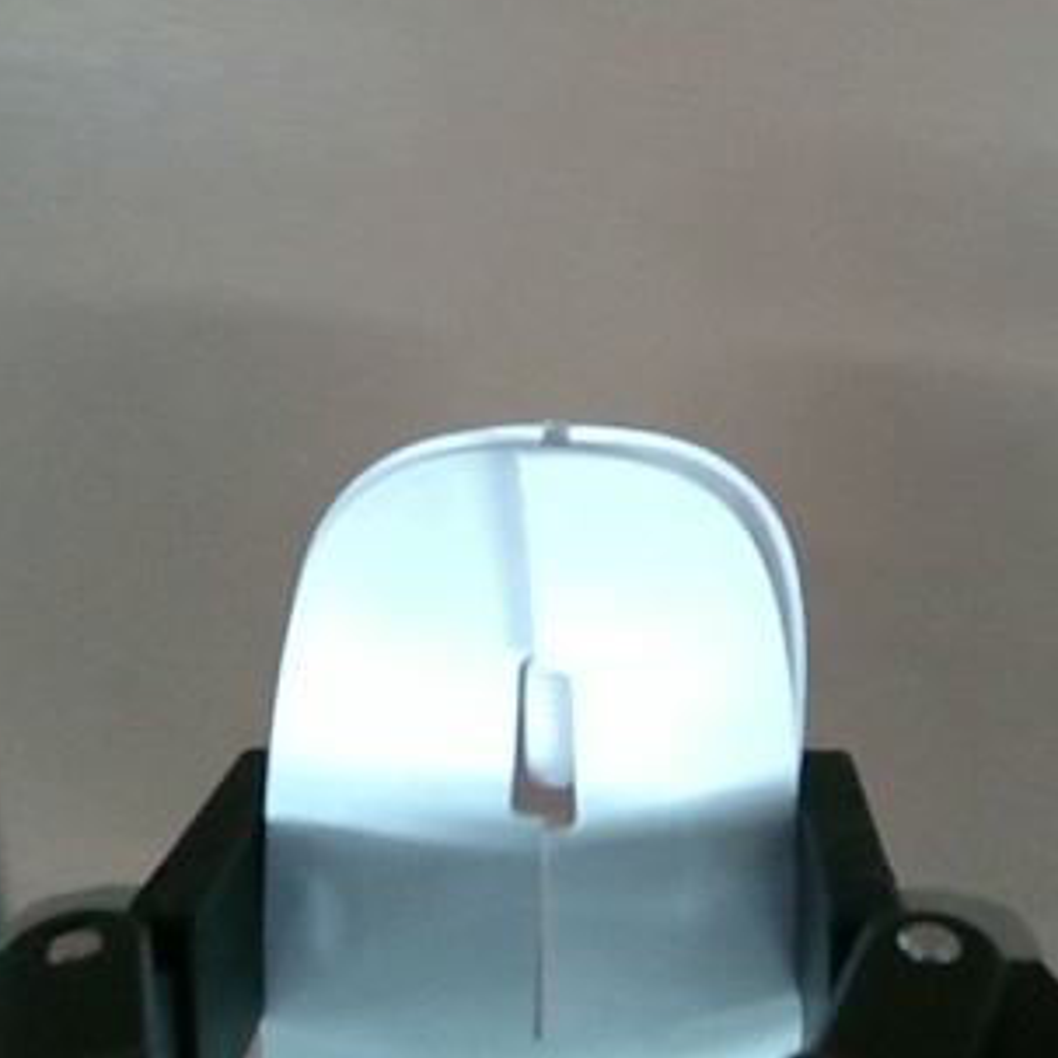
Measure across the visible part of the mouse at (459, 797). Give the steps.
Real size ≈ 5.5 cm
Opposite edges: (266, 795), (794, 803)
Size in the image = √((794 − 266)² + (803 − 795)²) = 528 px
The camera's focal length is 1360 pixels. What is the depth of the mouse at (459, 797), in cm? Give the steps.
Depth = focal length × real size / size in the image = 1360 × 5.5 / 528 = 14.2 cm
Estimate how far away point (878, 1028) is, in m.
0.100
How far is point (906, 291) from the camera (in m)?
0.267
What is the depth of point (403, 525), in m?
0.141
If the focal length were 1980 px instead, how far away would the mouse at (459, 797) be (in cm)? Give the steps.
Depth = focal length × real size / size in the image = 1980 × 5.5 / 528 = 20.6 cm
